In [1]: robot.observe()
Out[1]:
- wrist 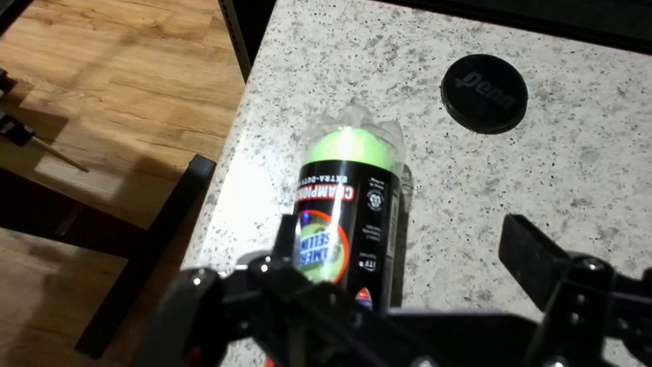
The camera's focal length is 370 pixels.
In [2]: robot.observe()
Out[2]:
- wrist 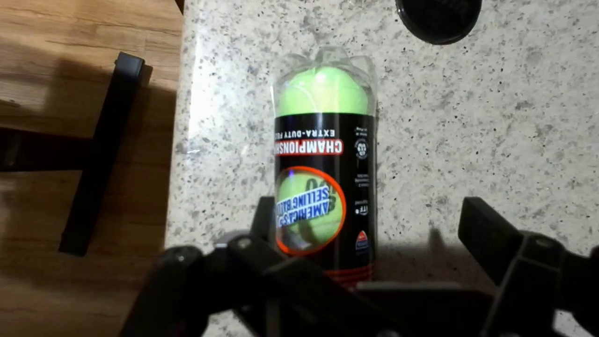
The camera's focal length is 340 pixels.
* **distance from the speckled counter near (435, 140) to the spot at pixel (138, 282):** 106.1 cm
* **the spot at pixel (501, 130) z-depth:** 31.5 cm
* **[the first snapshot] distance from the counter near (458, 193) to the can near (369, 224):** 12.5 cm
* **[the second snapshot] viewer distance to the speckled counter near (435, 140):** 30.7 cm
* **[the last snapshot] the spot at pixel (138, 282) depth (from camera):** 107.1 cm
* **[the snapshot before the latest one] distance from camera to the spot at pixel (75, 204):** 67.3 cm
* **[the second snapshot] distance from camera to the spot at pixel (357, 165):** 21.9 cm
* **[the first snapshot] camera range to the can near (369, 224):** 22.3 cm
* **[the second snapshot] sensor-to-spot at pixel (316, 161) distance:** 21.3 cm
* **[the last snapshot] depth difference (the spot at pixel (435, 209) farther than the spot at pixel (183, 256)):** 20.2 cm
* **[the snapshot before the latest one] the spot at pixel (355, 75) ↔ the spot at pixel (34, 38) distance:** 155.2 cm
